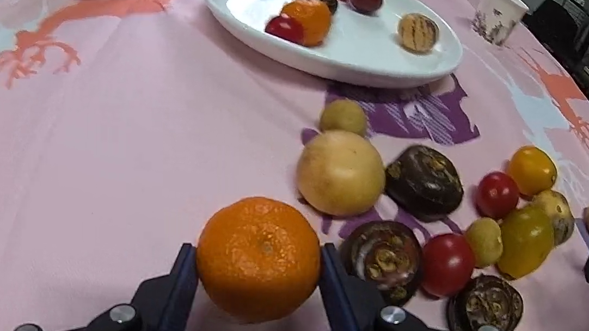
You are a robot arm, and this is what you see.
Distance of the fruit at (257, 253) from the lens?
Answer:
Relative to the camera, the fruit at (257, 253) sits at a depth of 103 millimeters.
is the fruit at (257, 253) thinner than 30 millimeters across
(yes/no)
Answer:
no
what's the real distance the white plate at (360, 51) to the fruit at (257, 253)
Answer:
The white plate at (360, 51) and the fruit at (257, 253) sit about 232 millimeters from each other.
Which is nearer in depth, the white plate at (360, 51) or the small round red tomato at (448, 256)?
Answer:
Between the small round red tomato at (448, 256) and the white plate at (360, 51), the nearer to the camera turns out to be the small round red tomato.
